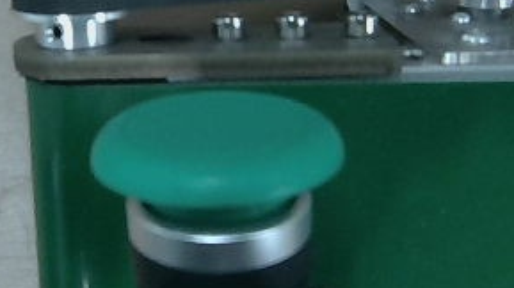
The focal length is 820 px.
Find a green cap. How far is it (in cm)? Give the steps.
Position in the image: (212, 159)
Endpoints: (91, 160), (342, 160)
Apparent span = 342 − 91 = 251 px
Real span ≈ 4.2 cm
Depth = focal length × real span ÷ apparent span = 820 × 4.2 ÷ 251 = 13.7 cm
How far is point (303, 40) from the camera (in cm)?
17.8
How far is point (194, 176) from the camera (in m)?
0.129
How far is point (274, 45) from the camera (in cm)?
17.7
